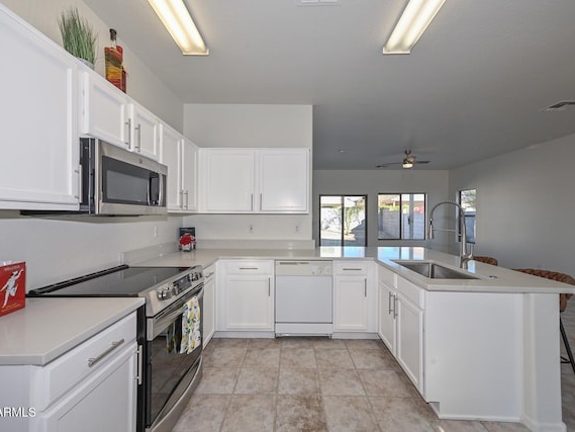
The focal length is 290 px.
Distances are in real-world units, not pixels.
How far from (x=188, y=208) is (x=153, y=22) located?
1.59 meters

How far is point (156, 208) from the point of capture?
203 cm

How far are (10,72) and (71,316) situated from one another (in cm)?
96

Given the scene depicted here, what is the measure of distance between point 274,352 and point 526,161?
250 inches

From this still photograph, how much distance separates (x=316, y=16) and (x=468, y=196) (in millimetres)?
7693

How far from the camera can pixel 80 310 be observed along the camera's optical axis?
1262 mm

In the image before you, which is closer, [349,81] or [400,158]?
[349,81]

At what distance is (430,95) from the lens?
10.8ft

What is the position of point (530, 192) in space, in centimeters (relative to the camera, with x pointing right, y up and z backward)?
(485, 46, -577)

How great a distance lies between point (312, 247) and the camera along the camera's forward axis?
3.62m

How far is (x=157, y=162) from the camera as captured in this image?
2.15 metres

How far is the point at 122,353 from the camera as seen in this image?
129 cm

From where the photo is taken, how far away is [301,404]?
2.04m

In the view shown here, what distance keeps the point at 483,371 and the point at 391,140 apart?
167 inches

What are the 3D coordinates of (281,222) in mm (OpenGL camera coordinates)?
(-78, -78, -3677)

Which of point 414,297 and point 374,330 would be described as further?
point 374,330

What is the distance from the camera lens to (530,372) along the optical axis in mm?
1794

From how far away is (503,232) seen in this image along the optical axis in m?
6.48

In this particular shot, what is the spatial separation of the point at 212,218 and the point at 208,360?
167 cm

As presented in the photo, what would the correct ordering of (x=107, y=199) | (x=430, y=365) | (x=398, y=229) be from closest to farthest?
1. (x=107, y=199)
2. (x=430, y=365)
3. (x=398, y=229)

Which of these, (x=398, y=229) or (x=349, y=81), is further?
(x=398, y=229)

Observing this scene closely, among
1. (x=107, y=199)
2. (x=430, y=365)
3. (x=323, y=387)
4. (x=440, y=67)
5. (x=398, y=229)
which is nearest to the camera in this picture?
(x=107, y=199)

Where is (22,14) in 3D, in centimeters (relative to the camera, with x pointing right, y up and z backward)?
(-135, 102, -145)
